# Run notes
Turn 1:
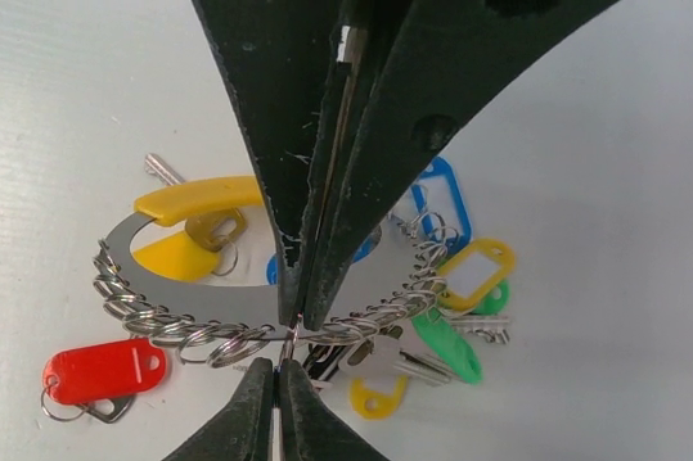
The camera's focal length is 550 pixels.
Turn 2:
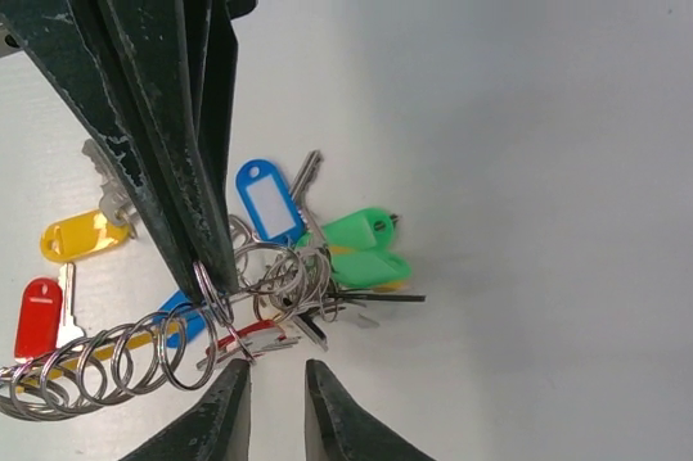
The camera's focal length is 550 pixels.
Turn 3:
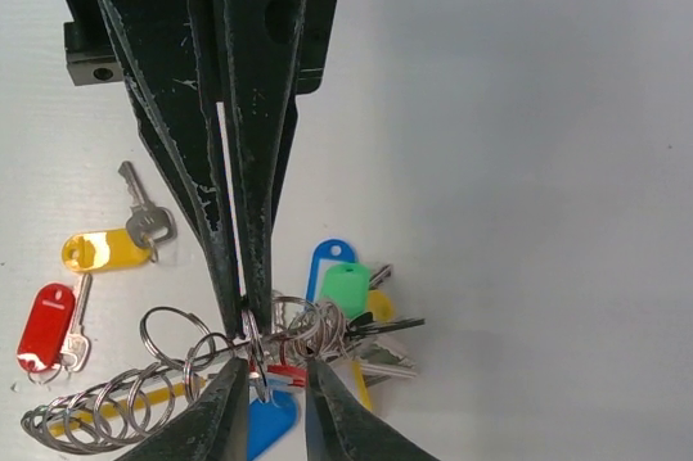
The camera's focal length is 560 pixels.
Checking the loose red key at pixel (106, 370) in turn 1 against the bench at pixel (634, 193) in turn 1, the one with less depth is the loose red key.
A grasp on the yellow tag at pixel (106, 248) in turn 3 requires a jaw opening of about 1 inch.
